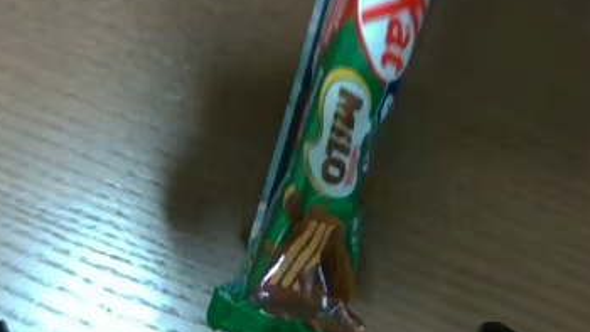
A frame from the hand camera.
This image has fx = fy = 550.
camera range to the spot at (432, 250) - 15.5cm
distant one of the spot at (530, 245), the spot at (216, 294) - the spot at (530, 245)
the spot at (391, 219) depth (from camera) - 15.3cm
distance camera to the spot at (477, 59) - 15.0cm
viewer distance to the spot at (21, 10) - 14.2cm
